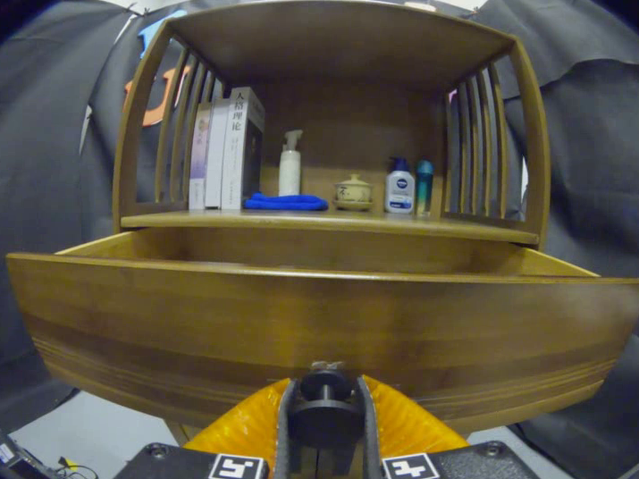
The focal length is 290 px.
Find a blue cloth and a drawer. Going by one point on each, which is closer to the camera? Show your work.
Blue cloth: pixel (292, 203), depth ~ 48.6 cm
Drawer: pixel (177, 315), depth ~ 14.0 cm
Comparison: 14.0 < 48.6
Closer: drawer
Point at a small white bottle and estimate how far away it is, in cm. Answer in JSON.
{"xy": [289, 161], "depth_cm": 55.8}
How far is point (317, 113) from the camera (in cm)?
56.6
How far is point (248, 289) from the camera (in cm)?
13.7
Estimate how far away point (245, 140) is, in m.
0.447
